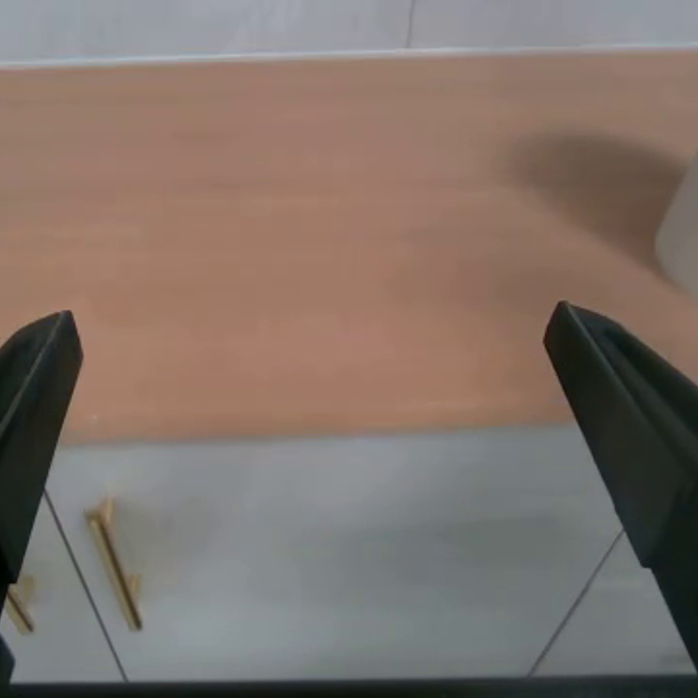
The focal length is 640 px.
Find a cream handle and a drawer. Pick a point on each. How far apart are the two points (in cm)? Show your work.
Cream handle: pixel (126, 582), depth ≈ 40.5 cm
Drawer: pixel (380, 555), depth ≈ 40.6 cm
Difference in the image plane ≈ 16.4 cm
Depth difference = 40.6 - 40.5 = 0.1 cm
Total distance = √(difference in the image plane² + depth difference²) = √(16.4² + 0.1²) = 16.4 cm
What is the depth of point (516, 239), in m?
0.420
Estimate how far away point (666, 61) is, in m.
0.691
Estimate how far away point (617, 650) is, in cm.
59.0
